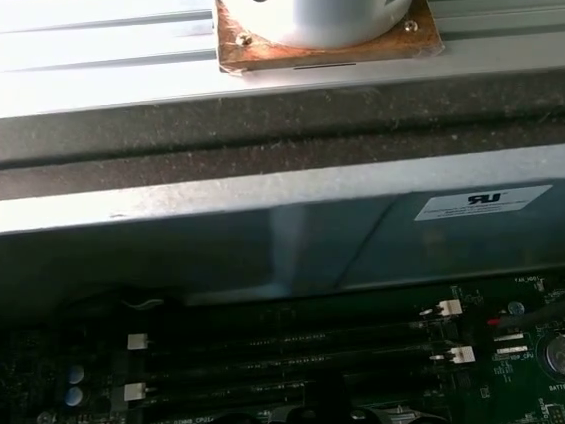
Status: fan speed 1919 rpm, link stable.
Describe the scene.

A dark green circuit board with long black slots and white end clips sits at the bottom of the view. Above it is a metal panel with a bright edge, and at the top a silver round part rests on a copper-coloured plate over a ridged metal surface.

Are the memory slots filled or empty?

The slots are too dark to tell for certain whether they are filled or empty.

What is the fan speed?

The fan speed is 1919 rpm.

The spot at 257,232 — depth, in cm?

It's 11.3 cm away.

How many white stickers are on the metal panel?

Just one.

